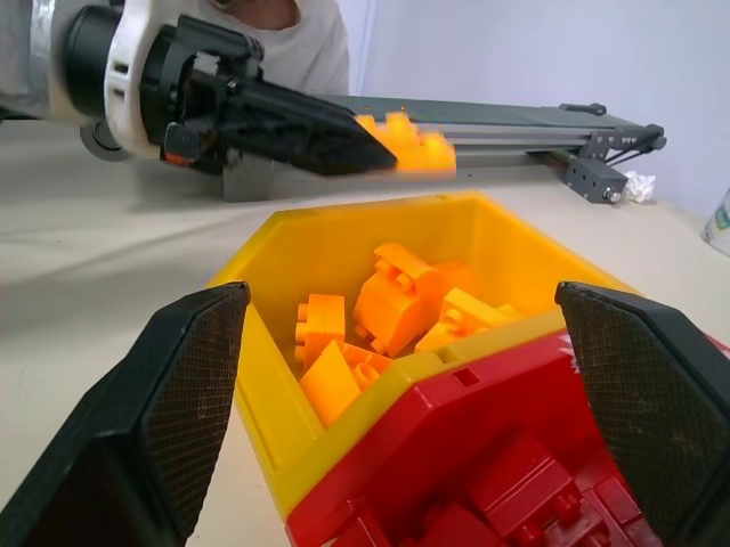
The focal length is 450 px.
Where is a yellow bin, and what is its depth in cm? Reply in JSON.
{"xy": [305, 251], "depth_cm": 22.5}
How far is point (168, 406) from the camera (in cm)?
6.2
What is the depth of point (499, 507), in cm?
15.3
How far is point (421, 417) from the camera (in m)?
0.130
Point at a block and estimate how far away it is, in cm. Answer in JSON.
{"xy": [321, 318], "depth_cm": 22.2}
